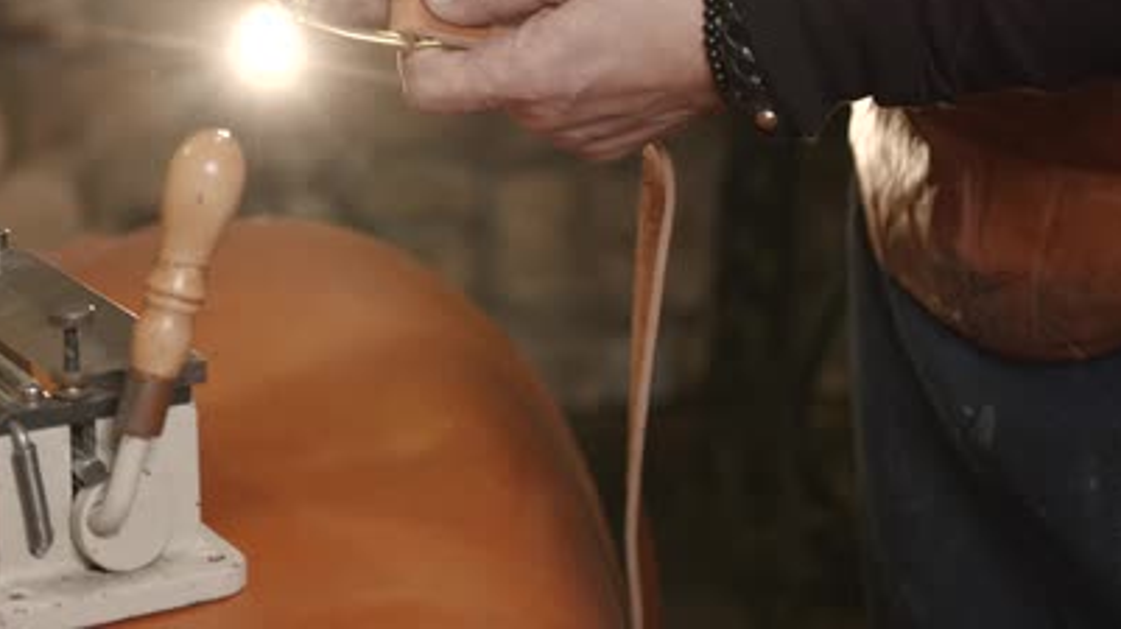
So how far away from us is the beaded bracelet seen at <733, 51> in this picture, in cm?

162.5 centimeters.

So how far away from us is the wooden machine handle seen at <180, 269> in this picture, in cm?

147.5 centimeters.

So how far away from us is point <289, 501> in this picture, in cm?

161.2 centimeters.

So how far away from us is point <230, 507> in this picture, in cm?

160.5 centimeters.

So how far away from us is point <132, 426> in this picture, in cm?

147.6 centimeters.

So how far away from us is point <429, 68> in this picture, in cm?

167.9 centimeters.

